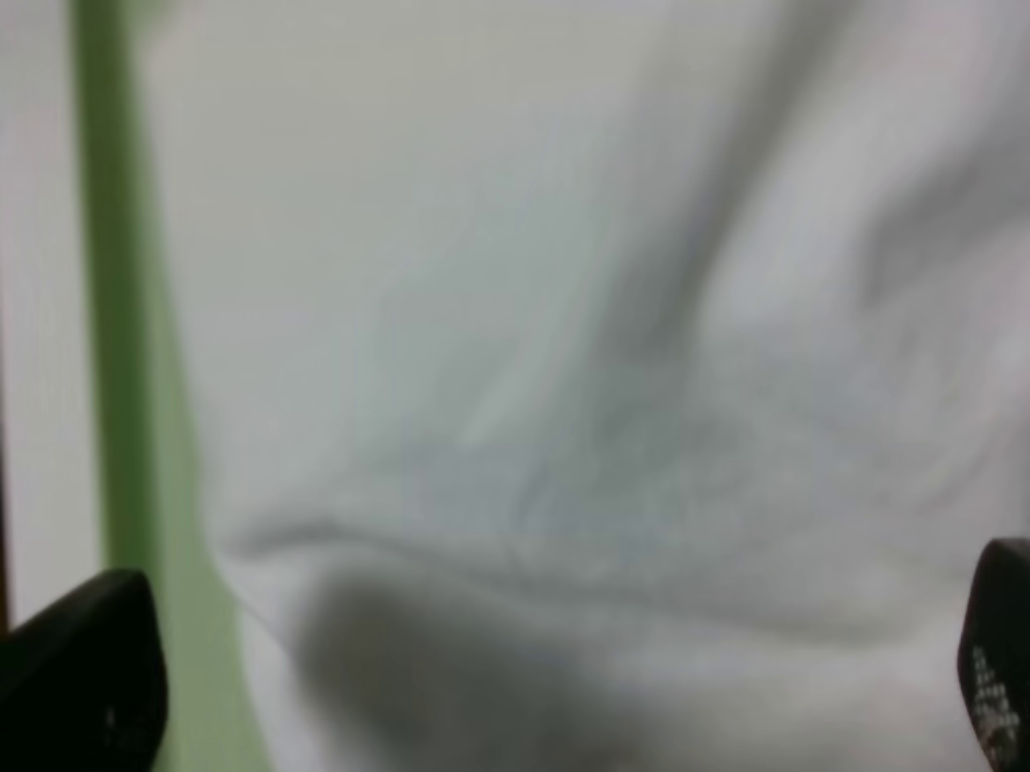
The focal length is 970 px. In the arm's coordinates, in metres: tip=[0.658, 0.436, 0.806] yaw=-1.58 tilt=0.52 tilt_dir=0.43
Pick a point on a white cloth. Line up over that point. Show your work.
White cloth: at (605, 330)
Where the gripper would land: (621, 570)
Gap right in the image ~ -0.001 m
Gap up in the image ~ 0.046 m
Image right, in the arm's axes = (cos(yaw), sin(yaw)) = (cos(-1.58), sin(-1.58)) = (-0.009, -1.000)
Image up, in the arm's axes = (-sin(yaw), cos(yaw)) = (1.000, -0.009)
Move = gap right * image right + gap up * image up = -0.001 * (-0.009, -1.000) + 0.046 * (1.000, -0.009) = (0.046, 0.001) m
Target = tip + move = (0.658, 0.436) + (0.046, 0.001) = (0.704, 0.437) m
Length of the move = sqrt(0.046**2 + 0.001**2) = 0.046 m
Already lined up (within 0.02 m)? 0.046 >= 0.02, so no
